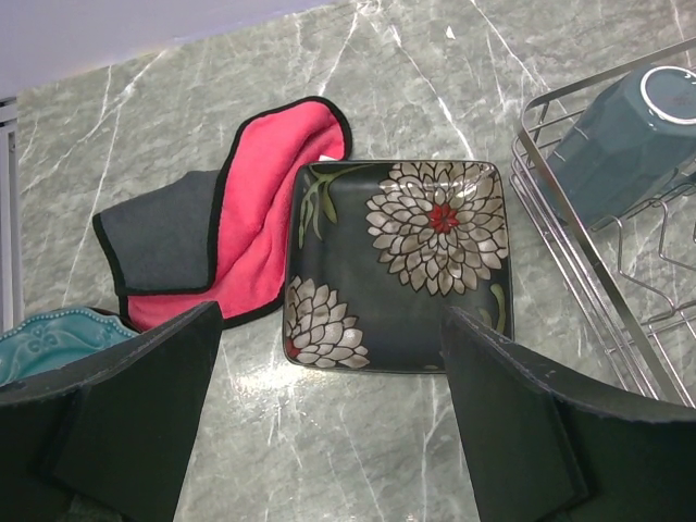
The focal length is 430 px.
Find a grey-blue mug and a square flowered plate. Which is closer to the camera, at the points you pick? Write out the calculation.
Grey-blue mug: pixel (626, 149), depth ≈ 28.1 cm
Square flowered plate: pixel (395, 239), depth ≈ 39.7 cm
Compare the depths: 28.1 < 39.7
Closer to the camera: grey-blue mug
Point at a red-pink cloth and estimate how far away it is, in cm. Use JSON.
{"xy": [284, 138], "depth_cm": 41.3}
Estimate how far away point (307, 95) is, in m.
0.463
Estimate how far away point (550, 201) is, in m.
0.338
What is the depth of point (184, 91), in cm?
47.7
